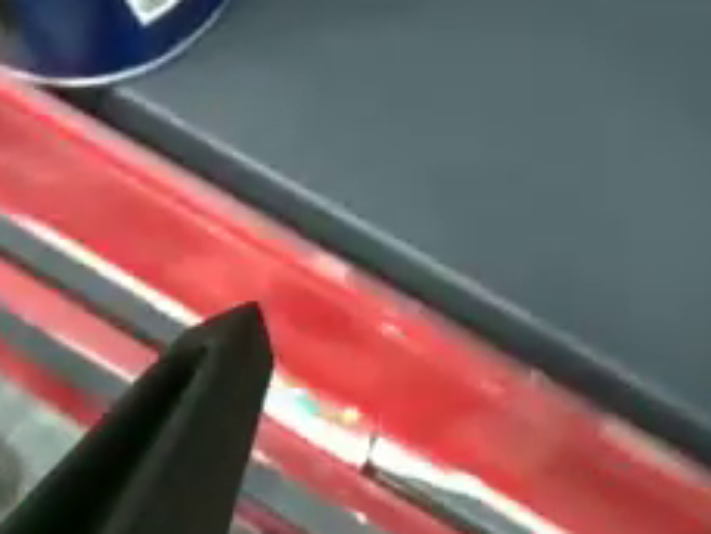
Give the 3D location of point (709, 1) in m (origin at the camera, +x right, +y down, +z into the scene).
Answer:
(0.085, -0.065, 0.243)

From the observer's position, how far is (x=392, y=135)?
0.24 m

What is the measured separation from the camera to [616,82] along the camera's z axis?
0.776ft

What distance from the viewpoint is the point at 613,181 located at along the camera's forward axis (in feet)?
0.74

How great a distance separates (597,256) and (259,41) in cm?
9.4

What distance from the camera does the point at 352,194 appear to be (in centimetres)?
23.2

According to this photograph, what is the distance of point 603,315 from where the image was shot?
211 mm

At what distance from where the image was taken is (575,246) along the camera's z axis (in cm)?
21.9

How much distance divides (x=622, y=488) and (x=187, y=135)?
0.12 m

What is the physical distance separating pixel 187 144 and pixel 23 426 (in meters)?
1.07

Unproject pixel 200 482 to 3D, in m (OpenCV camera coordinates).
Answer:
(-0.015, 0.022, 0.109)

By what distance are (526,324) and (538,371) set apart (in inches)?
0.40

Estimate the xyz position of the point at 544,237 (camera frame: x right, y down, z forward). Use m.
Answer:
(0.041, -0.006, 0.221)

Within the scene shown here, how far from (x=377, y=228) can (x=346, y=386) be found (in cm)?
3.7

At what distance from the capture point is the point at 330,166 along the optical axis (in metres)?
0.24

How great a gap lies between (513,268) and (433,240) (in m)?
0.02

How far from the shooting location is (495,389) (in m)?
0.21

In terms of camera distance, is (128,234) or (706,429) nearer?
(706,429)

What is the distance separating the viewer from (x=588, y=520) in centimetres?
21.1
